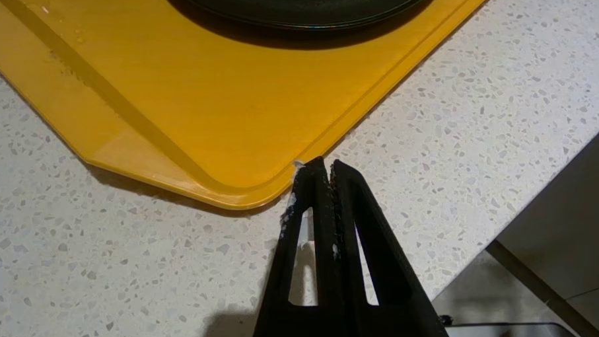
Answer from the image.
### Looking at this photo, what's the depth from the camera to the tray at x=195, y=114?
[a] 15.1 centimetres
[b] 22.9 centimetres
[b] 22.9 centimetres

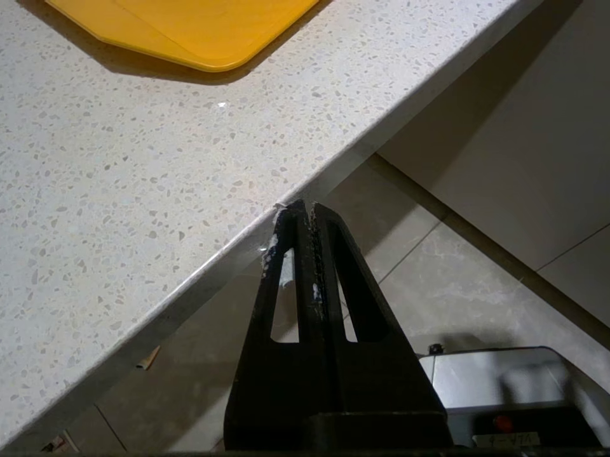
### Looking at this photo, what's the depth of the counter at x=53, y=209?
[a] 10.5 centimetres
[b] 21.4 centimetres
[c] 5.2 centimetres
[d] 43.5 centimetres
[b] 21.4 centimetres

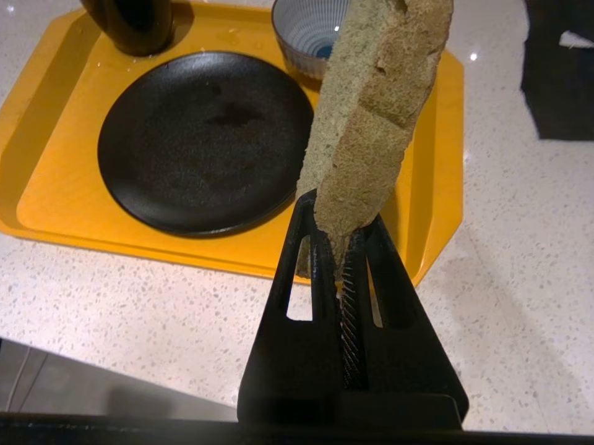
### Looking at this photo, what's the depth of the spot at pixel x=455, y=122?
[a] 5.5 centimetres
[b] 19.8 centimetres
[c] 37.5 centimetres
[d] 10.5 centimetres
[c] 37.5 centimetres

